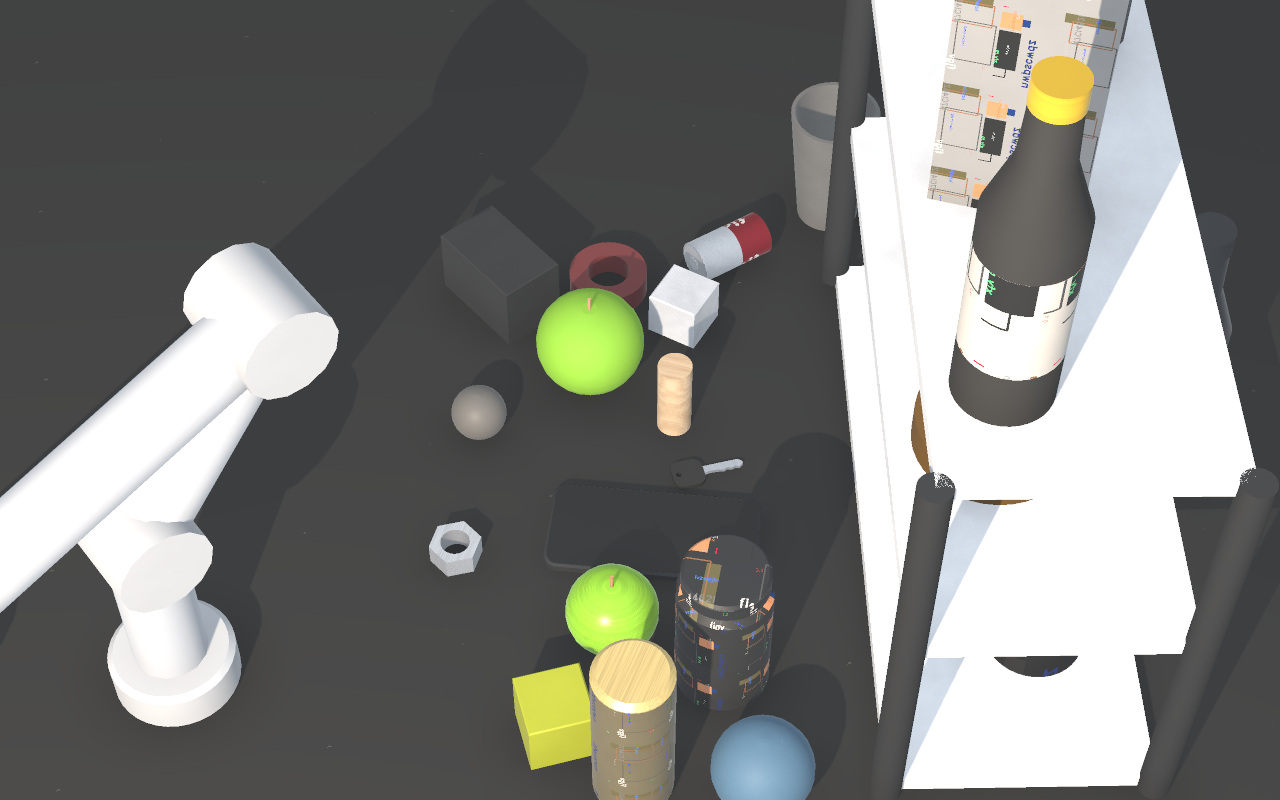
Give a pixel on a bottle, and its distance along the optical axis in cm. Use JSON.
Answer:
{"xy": [1027, 258], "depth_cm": 114.4}

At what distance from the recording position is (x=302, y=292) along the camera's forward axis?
133.4cm

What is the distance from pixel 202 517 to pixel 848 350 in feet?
1.600

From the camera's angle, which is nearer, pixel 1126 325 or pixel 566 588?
pixel 1126 325

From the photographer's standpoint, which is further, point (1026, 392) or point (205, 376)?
point (205, 376)

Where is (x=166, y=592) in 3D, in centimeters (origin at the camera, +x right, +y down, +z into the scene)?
(-29.1, 11.8, 139.9)

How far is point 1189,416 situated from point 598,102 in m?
0.755

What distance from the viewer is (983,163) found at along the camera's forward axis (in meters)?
1.322

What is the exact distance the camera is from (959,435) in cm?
124.4

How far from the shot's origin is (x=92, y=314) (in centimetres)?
173.2

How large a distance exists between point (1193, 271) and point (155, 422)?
606 millimetres

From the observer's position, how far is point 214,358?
51.85 inches

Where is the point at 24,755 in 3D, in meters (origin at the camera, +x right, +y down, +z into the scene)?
(-0.403, 0.233, 1.490)

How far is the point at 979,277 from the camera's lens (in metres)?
1.177

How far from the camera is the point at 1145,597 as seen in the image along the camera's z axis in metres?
1.366

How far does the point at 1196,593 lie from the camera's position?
1.571 m

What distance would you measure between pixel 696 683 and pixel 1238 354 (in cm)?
51.6

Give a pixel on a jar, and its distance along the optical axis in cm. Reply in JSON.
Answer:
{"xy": [724, 622], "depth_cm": 142.9}
